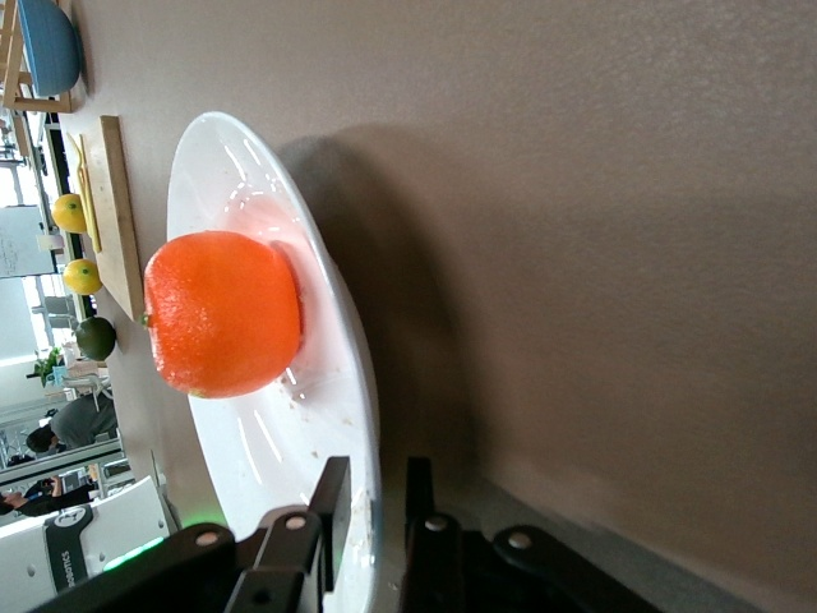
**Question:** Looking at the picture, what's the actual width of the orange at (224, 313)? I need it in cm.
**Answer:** roughly 6.3 centimetres

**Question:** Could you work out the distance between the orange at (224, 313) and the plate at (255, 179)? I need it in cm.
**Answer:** roughly 6.1 centimetres

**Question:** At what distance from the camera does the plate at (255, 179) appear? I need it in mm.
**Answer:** roughly 211 millimetres

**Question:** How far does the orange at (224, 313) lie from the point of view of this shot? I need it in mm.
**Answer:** roughly 189 millimetres

